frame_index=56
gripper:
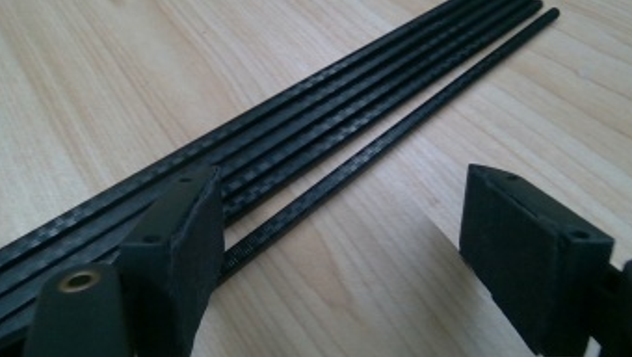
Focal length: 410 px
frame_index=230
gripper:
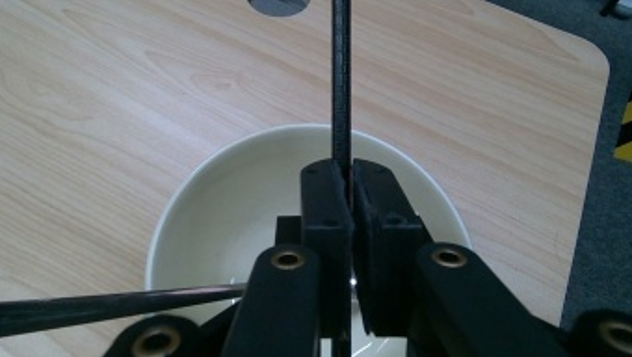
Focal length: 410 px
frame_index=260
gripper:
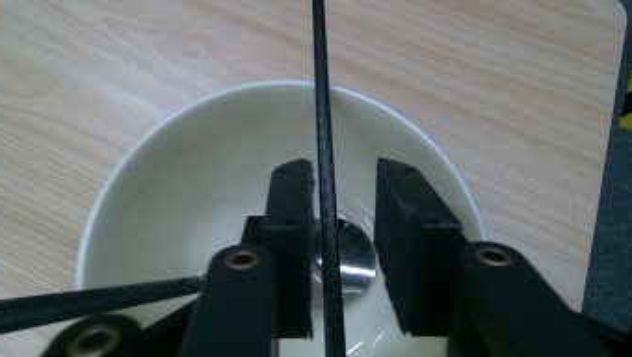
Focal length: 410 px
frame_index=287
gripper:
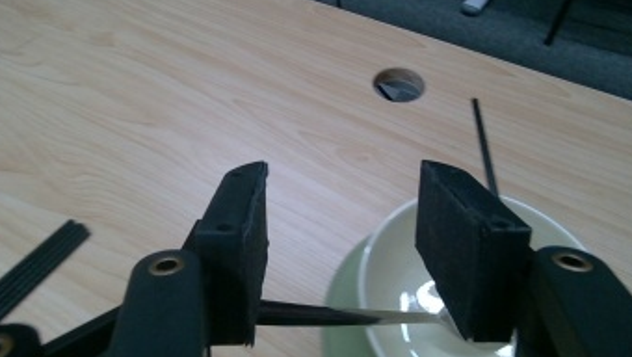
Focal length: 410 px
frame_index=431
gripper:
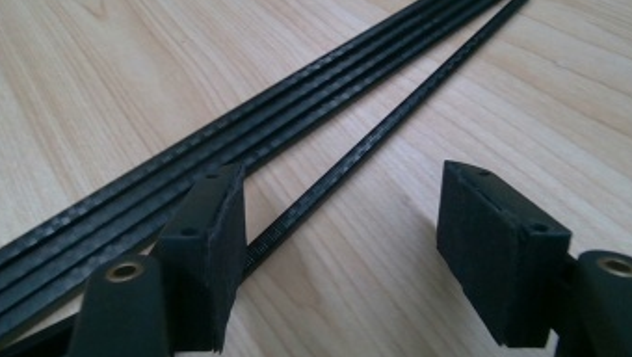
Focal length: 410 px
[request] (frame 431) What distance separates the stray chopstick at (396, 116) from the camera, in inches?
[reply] About 5.0 inches
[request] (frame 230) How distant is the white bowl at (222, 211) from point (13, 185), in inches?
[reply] About 5.4 inches
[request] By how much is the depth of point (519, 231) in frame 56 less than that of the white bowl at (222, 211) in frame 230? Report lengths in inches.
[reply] 4.1 inches
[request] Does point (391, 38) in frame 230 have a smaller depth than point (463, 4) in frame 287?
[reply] Yes
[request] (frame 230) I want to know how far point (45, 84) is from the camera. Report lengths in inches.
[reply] About 10.0 inches
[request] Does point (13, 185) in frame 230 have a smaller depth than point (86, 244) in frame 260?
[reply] No
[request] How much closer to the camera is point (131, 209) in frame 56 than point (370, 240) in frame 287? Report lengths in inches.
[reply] 4.1 inches
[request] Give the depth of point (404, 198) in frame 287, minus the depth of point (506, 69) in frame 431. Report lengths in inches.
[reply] 6.9 inches
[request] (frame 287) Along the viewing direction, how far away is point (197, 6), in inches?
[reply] About 18.7 inches
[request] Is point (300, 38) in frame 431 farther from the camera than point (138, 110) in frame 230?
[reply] No
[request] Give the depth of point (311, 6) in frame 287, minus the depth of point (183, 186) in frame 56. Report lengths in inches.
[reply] 15.2 inches
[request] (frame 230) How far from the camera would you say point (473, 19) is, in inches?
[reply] About 12.4 inches
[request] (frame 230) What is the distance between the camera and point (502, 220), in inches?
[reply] About 9.5 inches
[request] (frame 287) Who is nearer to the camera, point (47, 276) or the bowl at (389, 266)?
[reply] The bowl at (389, 266)
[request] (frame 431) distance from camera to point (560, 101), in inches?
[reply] About 5.1 inches
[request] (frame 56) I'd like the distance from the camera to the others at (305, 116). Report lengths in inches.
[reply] About 5.0 inches
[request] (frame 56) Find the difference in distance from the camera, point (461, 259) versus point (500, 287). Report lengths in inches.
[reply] About 1.2 inches
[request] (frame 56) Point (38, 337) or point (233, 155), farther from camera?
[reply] Point (233, 155)
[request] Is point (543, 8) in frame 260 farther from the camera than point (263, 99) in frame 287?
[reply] No
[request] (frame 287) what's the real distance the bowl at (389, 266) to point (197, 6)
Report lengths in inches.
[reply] About 15.7 inches
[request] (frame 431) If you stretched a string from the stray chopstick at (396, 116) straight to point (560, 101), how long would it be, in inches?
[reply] About 2.1 inches
